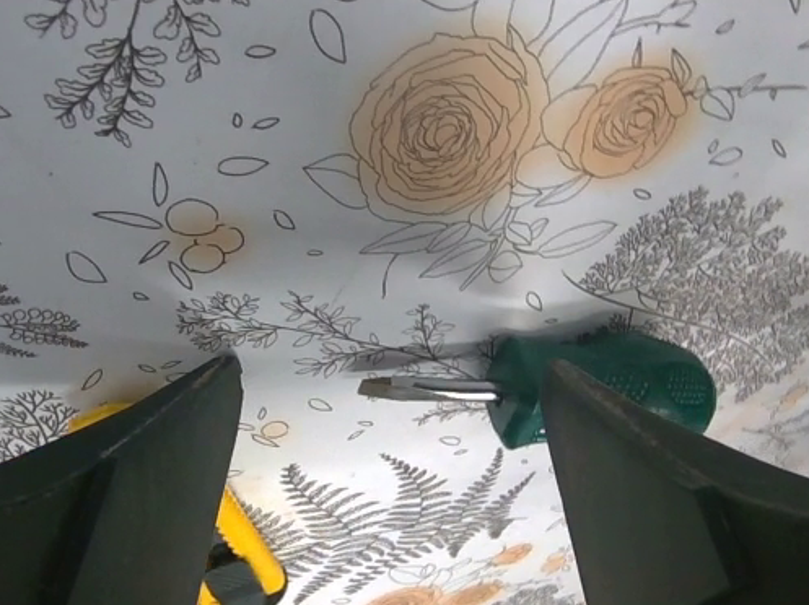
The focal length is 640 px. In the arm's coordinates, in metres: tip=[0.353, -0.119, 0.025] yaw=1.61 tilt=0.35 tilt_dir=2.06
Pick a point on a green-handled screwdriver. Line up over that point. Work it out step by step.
Green-handled screwdriver: at (647, 369)
Spot straight below the gripper: (374, 338)
Gap right in the image ≈ 0.069 m
Gap up in the image ≈ -0.013 m
Image right, in the arm's axes = (cos(yaw), sin(yaw)) = (cos(1.61), sin(1.61)) = (-0.039, 0.999)
Image up, in the arm's axes = (-sin(yaw), cos(yaw)) = (-0.999, -0.039)
Move = gap right × image right + gap up × image up = 0.069 × (-0.039, 0.999) + (-0.013) × (-0.999, -0.039) = (0.010, 0.069) m
New position = tip + move = (0.353, -0.119) + (0.010, 0.069) = (0.363, -0.050) m
Distance to move = √(0.010² + 0.069²) = 0.070 m
Already lined up (within 0.02 m)? 0.070 ≥ 0.02, so no
